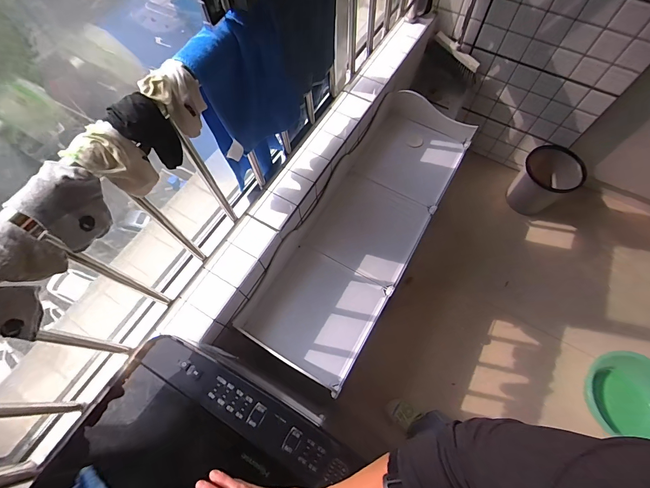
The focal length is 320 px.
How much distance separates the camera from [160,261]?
2.996 ft

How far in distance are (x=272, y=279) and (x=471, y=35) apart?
47.20 inches

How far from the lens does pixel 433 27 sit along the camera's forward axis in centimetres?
123.3

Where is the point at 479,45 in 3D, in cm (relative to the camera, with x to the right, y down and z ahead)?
(61.1, -78.4, 124.1)

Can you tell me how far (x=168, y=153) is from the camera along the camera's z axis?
1.695ft

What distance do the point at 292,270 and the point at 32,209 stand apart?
0.684 metres

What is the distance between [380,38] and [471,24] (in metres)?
0.381

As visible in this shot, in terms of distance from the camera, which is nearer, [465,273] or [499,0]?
[499,0]

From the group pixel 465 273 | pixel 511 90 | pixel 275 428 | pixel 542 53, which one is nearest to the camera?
pixel 275 428

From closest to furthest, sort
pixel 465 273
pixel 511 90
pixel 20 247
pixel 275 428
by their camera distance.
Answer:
1. pixel 20 247
2. pixel 275 428
3. pixel 511 90
4. pixel 465 273

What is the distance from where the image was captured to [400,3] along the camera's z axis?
3.646 feet

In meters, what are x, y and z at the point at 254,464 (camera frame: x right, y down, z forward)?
(-0.106, 0.332, 0.482)

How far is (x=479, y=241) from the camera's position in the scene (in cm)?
157.0

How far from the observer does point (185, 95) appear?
0.488m

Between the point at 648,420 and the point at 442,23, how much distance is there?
63.42 inches

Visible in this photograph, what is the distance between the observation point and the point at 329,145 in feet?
3.462

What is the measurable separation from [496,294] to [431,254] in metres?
0.362

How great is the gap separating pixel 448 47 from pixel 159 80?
120.8cm

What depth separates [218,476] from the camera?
45.5 centimetres

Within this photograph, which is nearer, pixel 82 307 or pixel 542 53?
pixel 82 307

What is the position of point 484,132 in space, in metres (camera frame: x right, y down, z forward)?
(0.795, -0.551, 1.563)

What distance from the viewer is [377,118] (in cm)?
118.2
